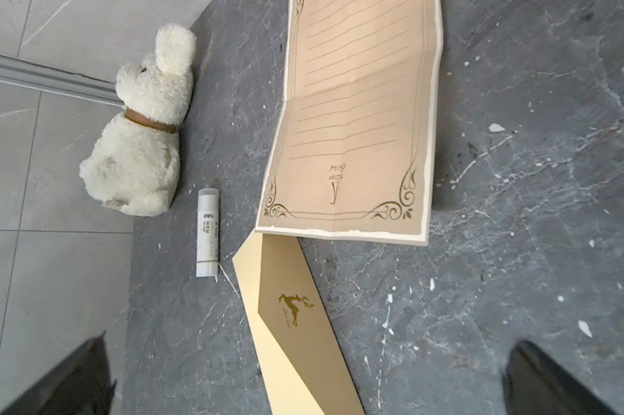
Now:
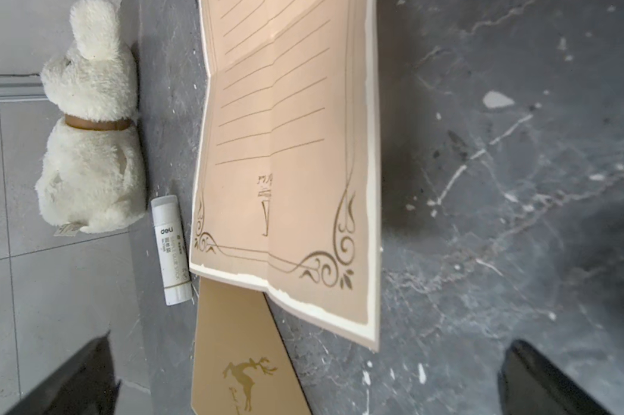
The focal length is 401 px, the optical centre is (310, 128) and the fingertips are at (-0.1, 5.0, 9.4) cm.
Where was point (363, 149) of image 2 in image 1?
[424, 145]
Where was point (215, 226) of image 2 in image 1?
[287, 199]
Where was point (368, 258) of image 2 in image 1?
[423, 201]
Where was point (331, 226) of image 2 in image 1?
[398, 187]
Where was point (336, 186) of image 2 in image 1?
[403, 165]
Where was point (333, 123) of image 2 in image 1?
[403, 131]
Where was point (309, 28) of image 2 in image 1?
[386, 79]
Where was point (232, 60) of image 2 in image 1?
[311, 91]
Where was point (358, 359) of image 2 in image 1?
[385, 287]
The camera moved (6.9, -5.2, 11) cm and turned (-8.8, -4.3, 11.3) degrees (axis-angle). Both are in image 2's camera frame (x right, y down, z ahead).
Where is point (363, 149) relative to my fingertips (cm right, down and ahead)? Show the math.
Match in image 1: (424, 145)
Lens distortion: small
With the camera's turn undone = (424, 145) rotated by (8.8, 4.3, -11.3) degrees = (453, 57)
Parallax in y = 57 - 149 = -92 px
Pixels from centre = 57 - 128 = -71 px
Depth = (focal length * move down - pixels from centre * move ahead) / parallax = (401 * (-5.2) - (-71) * 11) / (-92) = (-2085.2 - (-781)) / (-92) = -1304.2 / (-92) = 14.2 cm
Right of the camera = (x - centre x) * depth / focal length = (363 - 310) * 14.2 / 401 = 1.9 cm
Down from the camera = (y - centre y) * depth / focal length = (149 - 128) * 14.2 / 401 = 0.7 cm
From the fingertips = (right, down, depth) - fingertips = (1.9, 0.7, 14.2) - (-0.1, 5.0, 9.4) = (2.0, -4.3, 4.8) cm
Is that point where the fingertips would close? no
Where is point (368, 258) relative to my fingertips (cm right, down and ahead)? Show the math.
Match in image 1: (423, 201)
Lens distortion: small
With the camera's turn undone = (423, 201) rotated by (8.8, 4.3, -11.3) degrees = (461, 113)
Parallax in y = 113 - 258 = -145 px
Pixels from centre = 113 - 128 = -15 px
Depth = (focal length * move down - pixels from centre * move ahead) / parallax = (401 * (-5.2) - (-15) * 11) / (-145) = (-2085.2 - (-165)) / (-145) = -1920.2 / (-145) = 13.2 cm
Right of the camera ≈ 1.9 cm
Down from the camera ≈ 4.0 cm
From the fingertips = (right, down, depth) - fingertips = (1.9, 4.0, 13.2) - (-0.1, 5.0, 9.4) = (2.0, -1.0, 3.8) cm
Is that point where the fingertips would close? no
